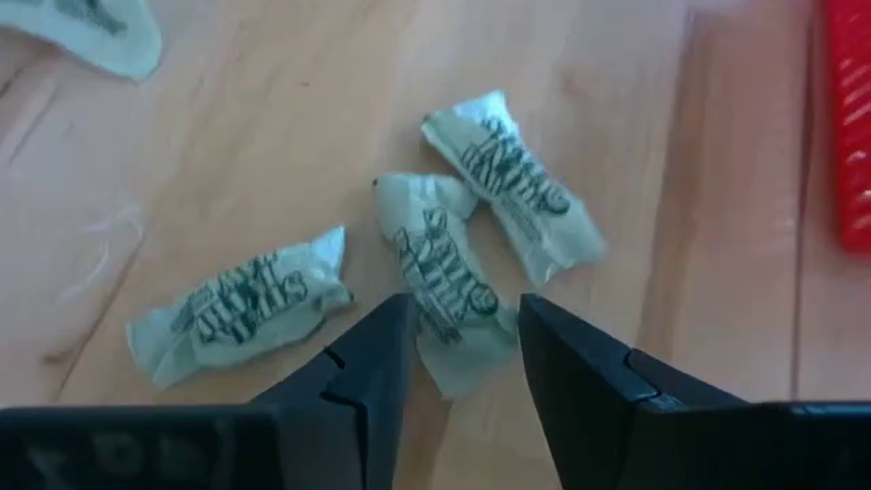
Distance of the pale green wrapper at [259, 306] from the gripper fingertips, in mm?
Answer: 51
